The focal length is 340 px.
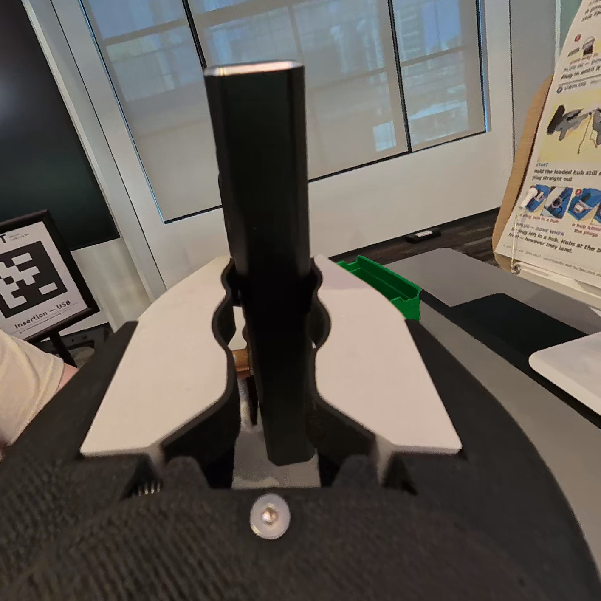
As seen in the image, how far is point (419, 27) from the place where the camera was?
269.4 centimetres

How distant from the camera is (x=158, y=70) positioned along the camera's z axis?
243.9 cm

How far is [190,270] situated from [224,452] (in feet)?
10.055

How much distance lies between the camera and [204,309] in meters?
0.097

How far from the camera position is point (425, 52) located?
2.771 meters

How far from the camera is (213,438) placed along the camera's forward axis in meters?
0.073

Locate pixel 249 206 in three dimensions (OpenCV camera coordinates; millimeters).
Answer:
(-15, -27, 94)

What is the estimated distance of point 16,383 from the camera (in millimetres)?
370

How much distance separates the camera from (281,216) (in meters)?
0.097

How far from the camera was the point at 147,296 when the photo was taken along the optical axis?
2731 mm

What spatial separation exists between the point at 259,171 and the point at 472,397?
0.239 ft

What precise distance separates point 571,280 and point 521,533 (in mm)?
379

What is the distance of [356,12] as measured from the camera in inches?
100.83

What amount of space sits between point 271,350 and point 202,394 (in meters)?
0.051

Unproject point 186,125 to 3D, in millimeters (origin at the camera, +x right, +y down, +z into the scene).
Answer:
(-941, -1430, 2618)

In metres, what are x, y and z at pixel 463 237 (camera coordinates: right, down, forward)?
(1.355, -0.554, 2.988)
